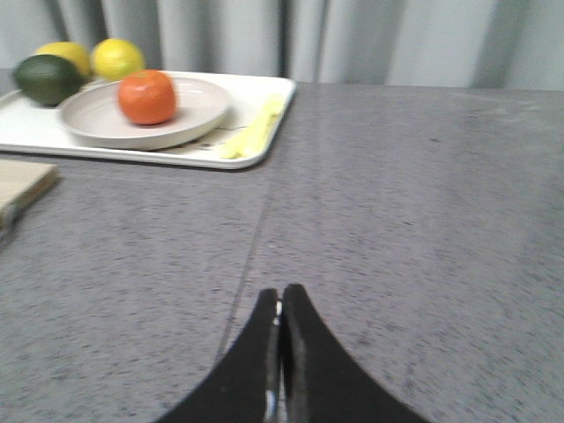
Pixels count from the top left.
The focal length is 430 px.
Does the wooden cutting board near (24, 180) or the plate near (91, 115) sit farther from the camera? plate
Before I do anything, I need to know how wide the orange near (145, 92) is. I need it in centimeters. 6.3
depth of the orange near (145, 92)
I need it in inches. 19.3
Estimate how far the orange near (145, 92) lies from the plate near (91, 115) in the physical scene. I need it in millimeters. 105
